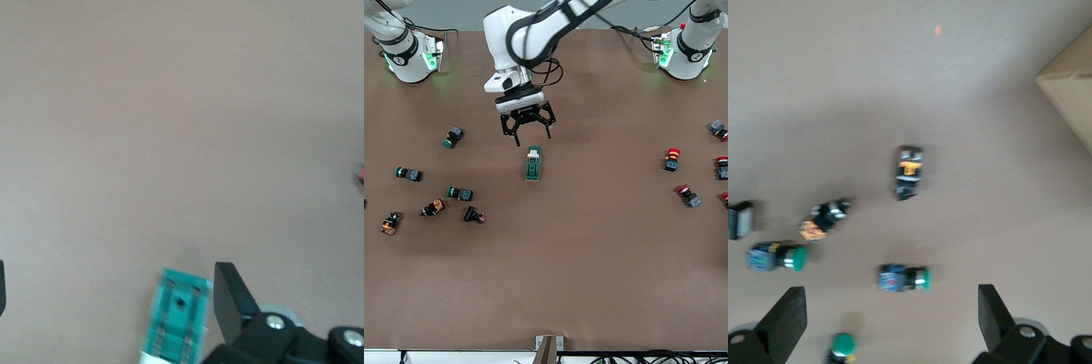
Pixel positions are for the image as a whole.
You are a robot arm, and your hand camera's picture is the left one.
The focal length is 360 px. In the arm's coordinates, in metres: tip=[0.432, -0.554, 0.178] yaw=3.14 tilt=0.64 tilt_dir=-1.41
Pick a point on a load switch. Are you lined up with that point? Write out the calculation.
Load switch: pixel (179, 319)
Spot straight below the gripper: (147, 320)
Error right in the image ≈ 0.029 m
Error up in the image ≈ -0.004 m
Image right, in the arm's axes = (cos(yaw), sin(yaw)) = (cos(3.14), sin(3.14)) = (-1.000, 0.002)
Image up, in the arm's axes = (-sin(yaw), cos(yaw)) = (-0.002, -1.000)
Move = error right × image right + error up × image up = 0.029 × (-1.000, 0.002) + (-0.004) × (-0.002, -1.000) = (-0.029, 0.004) m
Goal = tip + move = (0.432, -0.554) + (-0.029, 0.004) = (0.403, -0.550) m
Length of the move = √((-0.029)² + 0.004²) = 0.029 m
Lined up (within 0.02 m)? 0.029 ≥ 0.02, so no
